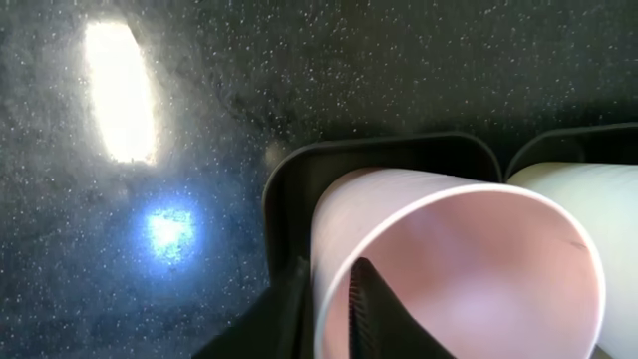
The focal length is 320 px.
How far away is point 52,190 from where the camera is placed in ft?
0.45

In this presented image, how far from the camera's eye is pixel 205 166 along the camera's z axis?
143mm

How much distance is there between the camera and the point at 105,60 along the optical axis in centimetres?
12.9

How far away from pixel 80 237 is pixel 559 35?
0.24 metres

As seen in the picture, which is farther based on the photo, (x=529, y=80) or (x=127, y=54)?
(x=529, y=80)

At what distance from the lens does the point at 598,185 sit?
11.3 cm

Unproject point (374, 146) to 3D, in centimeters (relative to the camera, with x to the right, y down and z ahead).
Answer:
(2.8, -1.5, 14.5)

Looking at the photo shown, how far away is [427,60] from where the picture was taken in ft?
0.48

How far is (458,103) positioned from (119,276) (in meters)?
0.18

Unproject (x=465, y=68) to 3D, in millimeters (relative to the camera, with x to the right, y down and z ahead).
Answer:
(71, -52, 150)

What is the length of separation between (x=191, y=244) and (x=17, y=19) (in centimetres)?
11.1

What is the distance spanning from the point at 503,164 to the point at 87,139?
7.61 inches

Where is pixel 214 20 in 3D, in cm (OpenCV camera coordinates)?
(-4.0, -6.5, 13.1)

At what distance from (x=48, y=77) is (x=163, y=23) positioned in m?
0.05

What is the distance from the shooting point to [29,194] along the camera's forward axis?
0.14 metres

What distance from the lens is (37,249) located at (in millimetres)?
140

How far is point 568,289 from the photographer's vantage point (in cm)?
8.7

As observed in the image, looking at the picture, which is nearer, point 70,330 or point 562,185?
point 562,185

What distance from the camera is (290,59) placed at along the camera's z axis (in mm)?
139

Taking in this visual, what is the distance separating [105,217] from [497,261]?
0.516 ft
